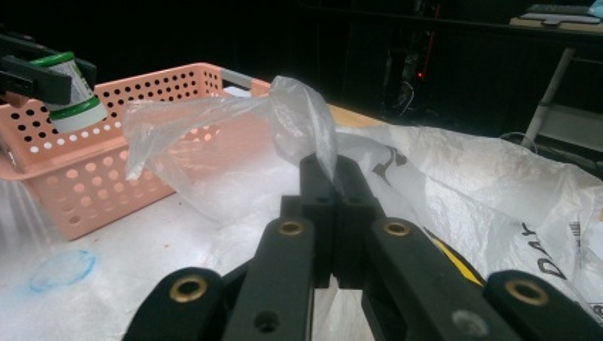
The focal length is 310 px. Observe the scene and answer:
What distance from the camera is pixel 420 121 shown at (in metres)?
1.868

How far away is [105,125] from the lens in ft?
1.505

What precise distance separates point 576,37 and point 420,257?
3.283 feet

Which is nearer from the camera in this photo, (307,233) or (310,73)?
(307,233)

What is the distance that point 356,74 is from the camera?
64.74 inches

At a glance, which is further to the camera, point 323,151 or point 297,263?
point 323,151

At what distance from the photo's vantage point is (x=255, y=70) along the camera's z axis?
5.148 ft

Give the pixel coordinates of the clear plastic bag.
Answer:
(299, 124)

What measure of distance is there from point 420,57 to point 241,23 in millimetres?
1035

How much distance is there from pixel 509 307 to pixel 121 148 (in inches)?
12.39

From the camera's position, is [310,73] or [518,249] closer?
[518,249]

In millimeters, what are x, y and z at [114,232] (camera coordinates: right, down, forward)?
(-186, 62, 306)

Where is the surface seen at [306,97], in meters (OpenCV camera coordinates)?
(0.002, -0.032, 0.134)

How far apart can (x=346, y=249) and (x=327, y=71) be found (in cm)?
159.1

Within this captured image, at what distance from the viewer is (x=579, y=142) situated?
4.255 ft

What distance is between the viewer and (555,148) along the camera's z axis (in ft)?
4.509

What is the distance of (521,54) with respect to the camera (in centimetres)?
135.0

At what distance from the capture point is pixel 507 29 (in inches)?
33.13
